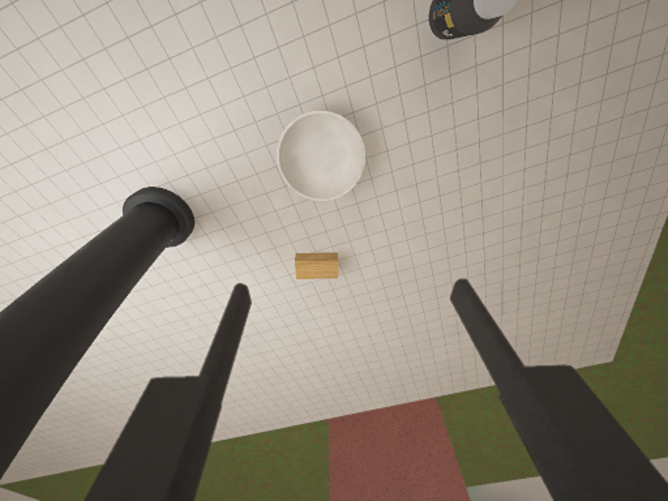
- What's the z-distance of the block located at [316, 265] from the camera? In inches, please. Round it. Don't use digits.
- Seventeen inches
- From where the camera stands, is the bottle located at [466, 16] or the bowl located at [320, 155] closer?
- The bottle
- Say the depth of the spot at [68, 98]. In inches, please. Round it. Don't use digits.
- Thirteen inches
